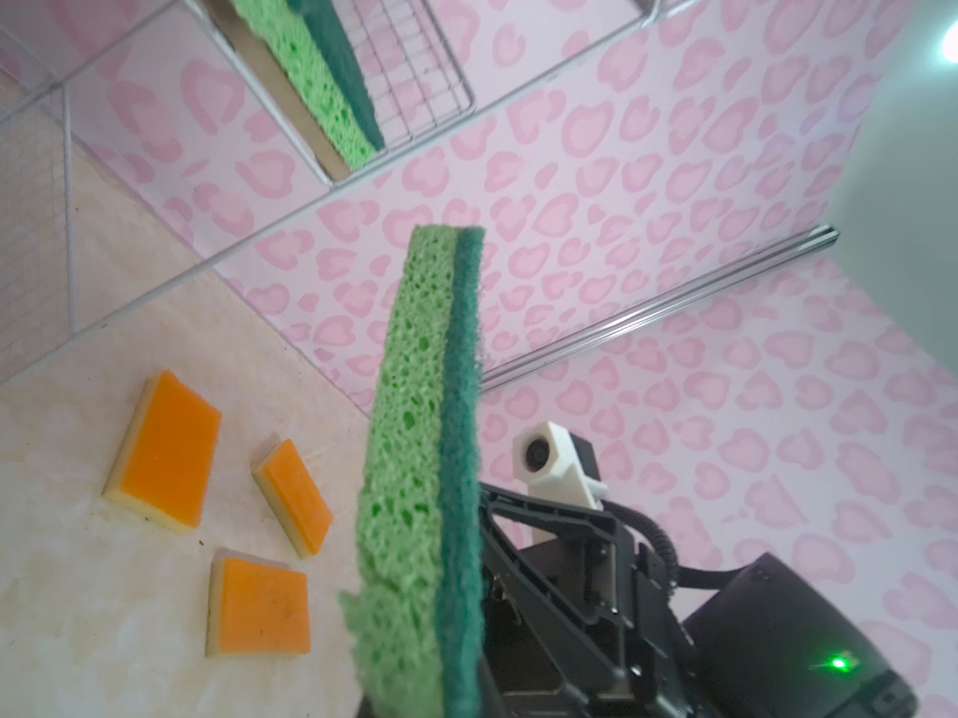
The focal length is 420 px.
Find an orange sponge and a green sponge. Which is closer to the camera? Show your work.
Orange sponge: pixel (163, 464), depth ≈ 33.3 cm
Green sponge: pixel (414, 619), depth ≈ 6.9 cm
Comparison: 6.9 < 33.3
Answer: green sponge
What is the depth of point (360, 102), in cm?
18.3
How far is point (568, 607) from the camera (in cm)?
15.9
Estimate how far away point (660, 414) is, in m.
0.78
